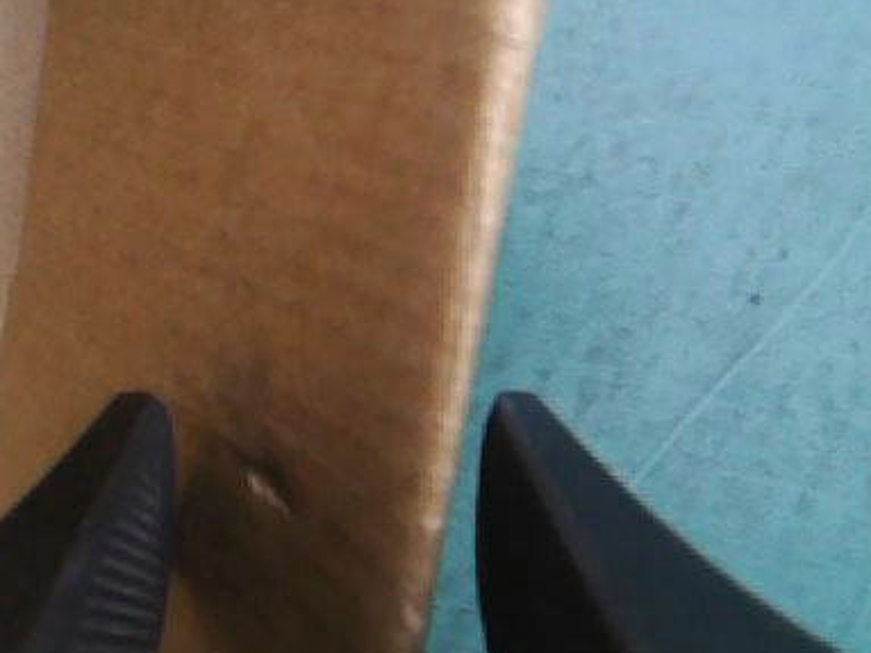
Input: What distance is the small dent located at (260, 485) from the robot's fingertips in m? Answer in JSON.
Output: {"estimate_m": 0.008}
